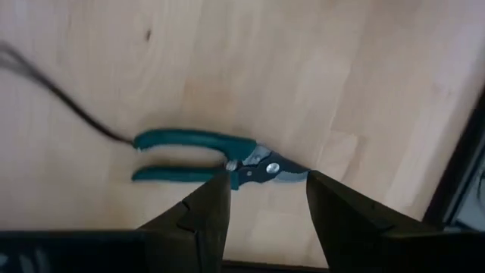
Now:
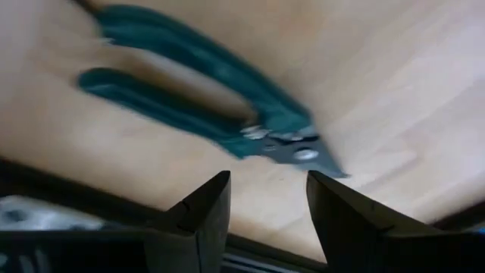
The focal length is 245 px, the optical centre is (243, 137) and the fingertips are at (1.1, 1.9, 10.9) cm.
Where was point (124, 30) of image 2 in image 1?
[145, 142]
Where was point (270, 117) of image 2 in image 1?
[230, 151]
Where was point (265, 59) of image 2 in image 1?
[218, 127]
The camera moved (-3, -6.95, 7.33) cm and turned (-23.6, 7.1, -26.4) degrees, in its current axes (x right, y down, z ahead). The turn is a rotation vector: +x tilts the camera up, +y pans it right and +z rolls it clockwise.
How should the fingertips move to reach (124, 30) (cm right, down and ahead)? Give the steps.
Match in image 1: (145, 142)
Lens distortion: small
Corrected for the turn = (145, 142) rotated by (23.6, -7.1, 26.4) degrees = (129, -27)
Shift in y = -27 - 30 = -57 px
Pixels from centre = -27 - 137 = -164 px
Depth = (focal length * move down - pixels from centre * move ahead) / shift = (245 * (-6.95) - (-164) * 7.33) / (-57) = (-1702.75 - (-1202.12)) / (-57) = -500.63 / (-57) = 8.8 cm
Right of the camera = (x - centre x) * depth / focal length = (124 - 243) * 8.8 / 245 = -4.3 cm
Down from the camera = (y - centre y) * depth / focal length = (30 - 137) * 8.8 / 245 = -3.8 cm
Offset = (right, down, depth) - fingertips = (-4.3, -3.8, 8.8) - (1.1, 1.9, 10.9) = (-5.4, -5.7, -2.1) cm
Between the fingers? no
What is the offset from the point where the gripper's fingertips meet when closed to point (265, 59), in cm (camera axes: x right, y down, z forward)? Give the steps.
Match in image 1: (218, 127)
Lens distortion: small
Corrected for the turn = (218, 127) rotated by (23.6, -7.1, 26.4) degrees = (216, 0)
Shift in y = 0 - 59 = -59 px
Pixels from centre = 0 - 137 = -137 px
Depth = (focal length * move down - pixels from centre * move ahead) / shift = (245 * (-6.95) - (-137) * 7.33) / (-59) = (-1702.75 - (-1004.21)) / (-59) = -698.54 / (-59) = 11.8 cm
Right of the camera = (x - centre x) * depth / focal length = (265 - 243) * 11.8 / 245 = 1.1 cm
Down from the camera = (y - centre y) * depth / focal length = (59 - 137) * 11.8 / 245 = -3.8 cm
Offset = (right, down, depth) - fingertips = (1.1, -3.8, 11.8) - (1.1, 1.9, 10.9) = (0.0, -5.7, 0.9) cm
Between the fingers? no
